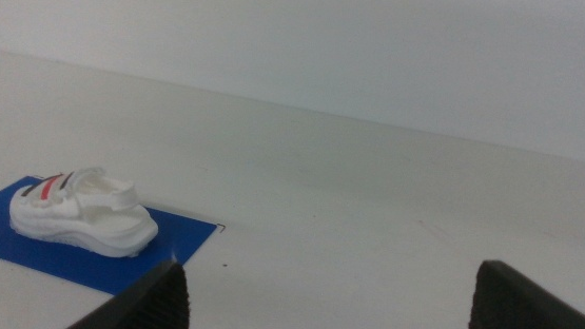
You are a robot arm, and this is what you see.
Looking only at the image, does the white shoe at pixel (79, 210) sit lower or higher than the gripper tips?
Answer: higher
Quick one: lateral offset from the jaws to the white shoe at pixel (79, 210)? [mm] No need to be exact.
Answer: left 177
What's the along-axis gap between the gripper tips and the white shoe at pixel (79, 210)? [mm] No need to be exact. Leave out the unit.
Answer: 221
